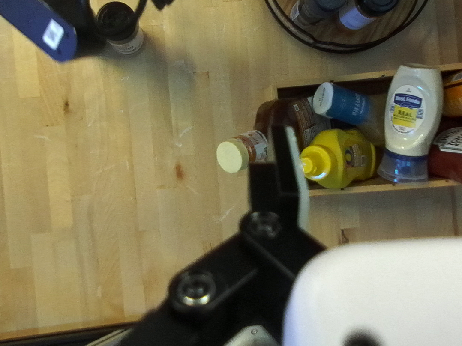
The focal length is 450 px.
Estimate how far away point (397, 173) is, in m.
0.536
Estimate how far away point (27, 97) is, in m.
0.598
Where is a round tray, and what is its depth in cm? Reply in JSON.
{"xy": [323, 35], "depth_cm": 61.4}
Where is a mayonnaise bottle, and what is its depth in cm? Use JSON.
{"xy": [415, 91], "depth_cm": 50.8}
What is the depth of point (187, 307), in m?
0.100
